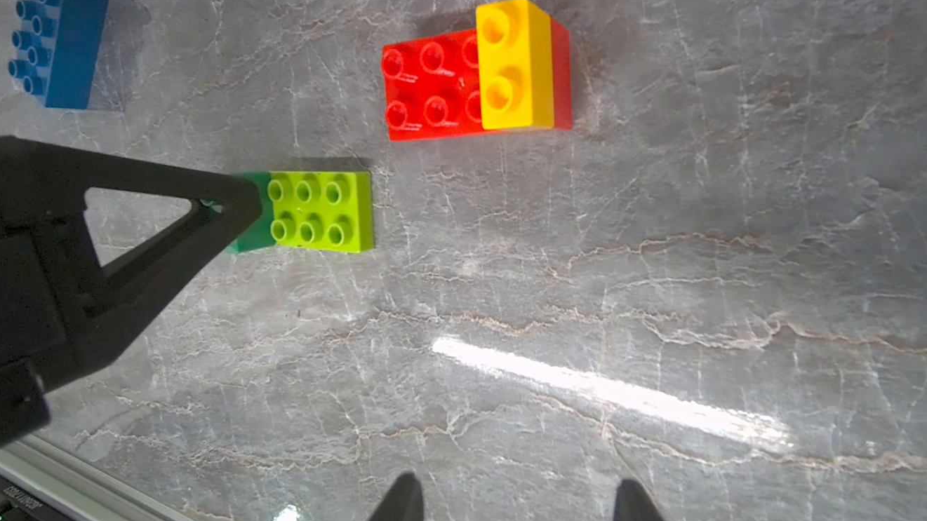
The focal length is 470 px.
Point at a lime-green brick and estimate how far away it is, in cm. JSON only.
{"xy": [321, 203], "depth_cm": 20.0}
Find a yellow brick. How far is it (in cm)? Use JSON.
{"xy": [513, 22], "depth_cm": 12.8}
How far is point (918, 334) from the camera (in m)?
0.14
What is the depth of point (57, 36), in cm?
24.7
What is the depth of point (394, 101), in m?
0.17
